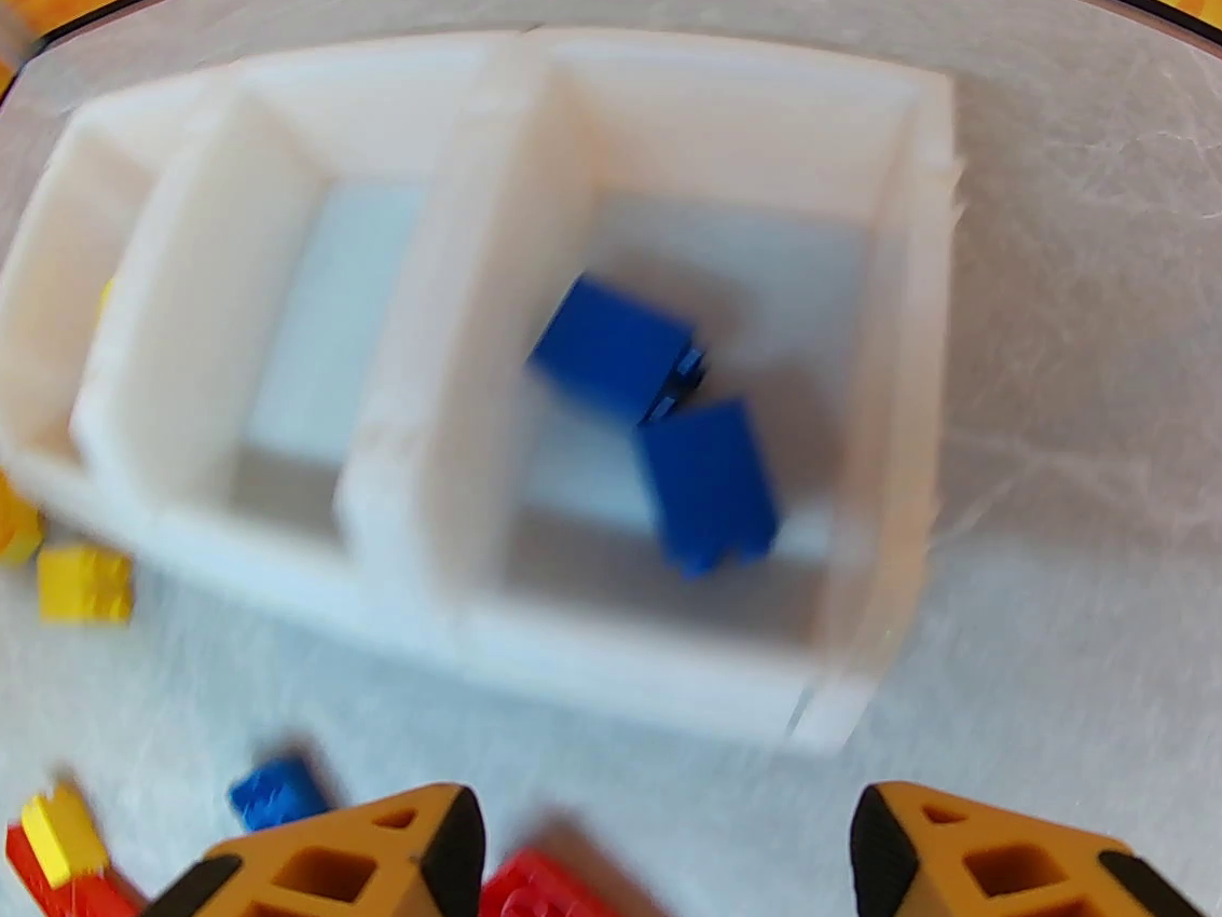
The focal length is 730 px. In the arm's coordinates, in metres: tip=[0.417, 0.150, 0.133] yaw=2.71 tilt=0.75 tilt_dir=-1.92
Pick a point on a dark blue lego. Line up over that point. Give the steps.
Dark blue lego: at (280, 792)
Where the gripper would land: (686, 720)
Error right in the image ~ -0.141 m
Error up in the image ~ -0.041 m
Image right, in the arm's axes = (cos(yaw), sin(yaw)) = (cos(2.71), sin(2.71)) = (-0.908, 0.418)
Image up, in the arm's axes = (-sin(yaw), cos(yaw)) = (-0.418, -0.908)
Move = error right * image right + error up * image up = -0.141 * (-0.908, 0.418) + (-0.041) * (-0.418, -0.908) = (0.145, -0.022) m
Goal = tip + move = (0.417, 0.150) + (0.145, -0.022) = (0.562, 0.128) m
Length of the move = sqrt(0.145**2 + (-0.022)**2) = 0.147 m
Lined up before the move (within 0.02 m)? 0.147 >= 0.02, so no
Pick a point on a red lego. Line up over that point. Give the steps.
Red lego: at (535, 903)
Where the gripper would land: (686, 720)
Error right in the image ~ -0.047 m
Error up in the image ~ -0.065 m
Image right, in the arm's axes = (cos(yaw), sin(yaw)) = (cos(2.71), sin(2.71)) = (-0.908, 0.418)
Image up, in the arm's axes = (-sin(yaw), cos(yaw)) = (-0.418, -0.908)
Move = error right * image right + error up * image up = -0.047 * (-0.908, 0.418) + (-0.065) * (-0.418, -0.908) = (0.070, 0.039) m
Goal = tip + move = (0.417, 0.150) + (0.070, 0.039) = (0.487, 0.189) m
Length of the move = sqrt(0.070**2 + 0.039**2) = 0.080 m
Lined up before the move (within 0.02 m)? 0.080 >= 0.02, so no
